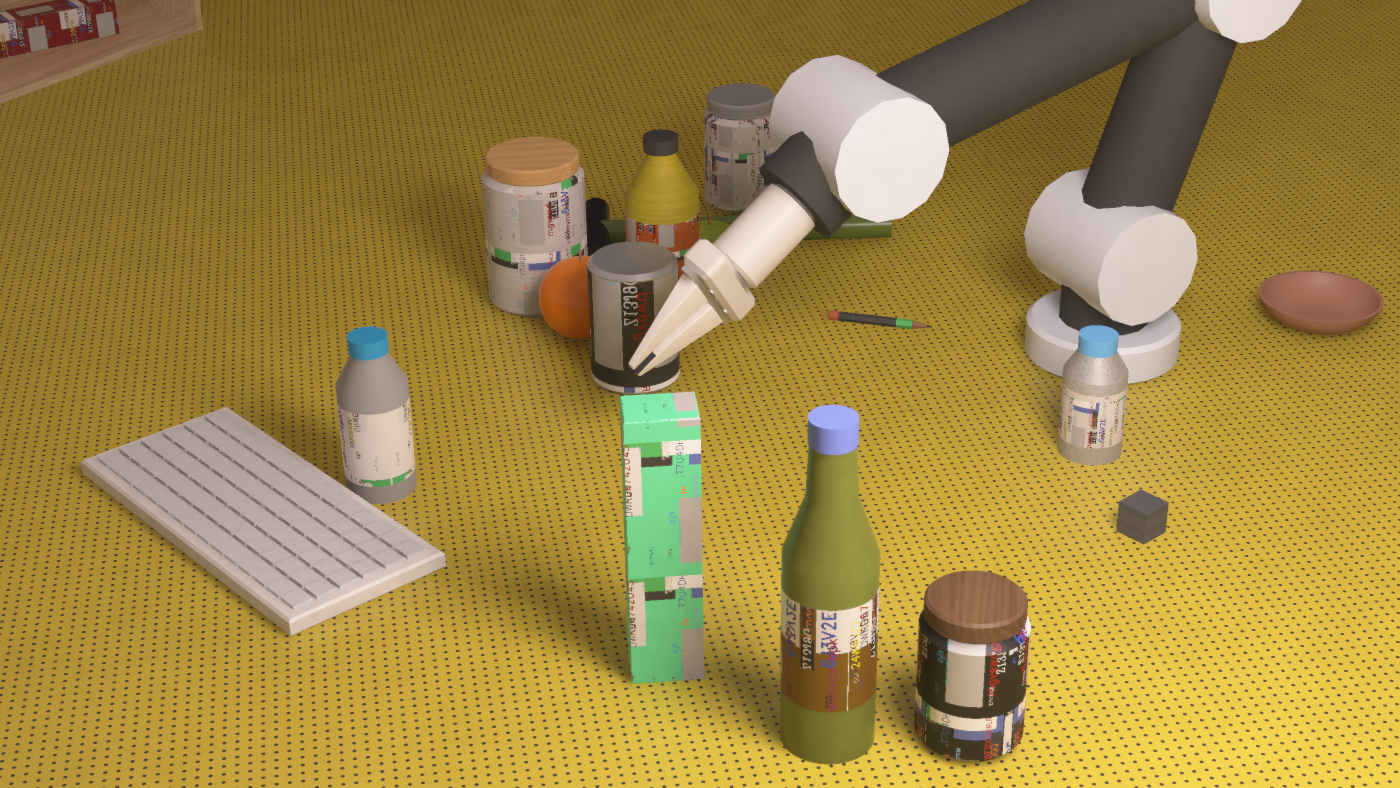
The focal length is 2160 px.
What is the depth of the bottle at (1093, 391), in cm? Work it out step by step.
Actual span ≈ 10.9 cm
Opposite edges: (1087, 464), (1100, 326)
Apparent span = √((1100 - 1087)² + (464 - 326)²) = 139 px
Distance from the camera = focal length × actual span / apparent span = 2160 × 10.9 / 139 = 169.4 cm
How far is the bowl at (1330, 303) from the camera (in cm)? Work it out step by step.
Actual span ≈ 10.1 cm
Opposite edges: (1261, 298), (1381, 307)
Apparent span = √((1381 - 1261)² + (307 - 298)²) = 120 px
Distance from the camera = focal length × actual span / apparent span = 2160 × 10.1 / 120 = 181.8 cm
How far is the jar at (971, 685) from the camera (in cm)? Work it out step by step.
Actual span ≈ 11.8 cm
Opposite edges: (968, 761), (976, 570)
Apparent span = √((976 - 968)² + (761 - 570)²) = 191 px
Distance from the camera = focal length × actual span / apparent span = 2160 × 11.8 / 191 = 133.4 cm
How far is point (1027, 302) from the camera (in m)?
1.93
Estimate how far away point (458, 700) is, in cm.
141.0
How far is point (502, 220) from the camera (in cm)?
186.9
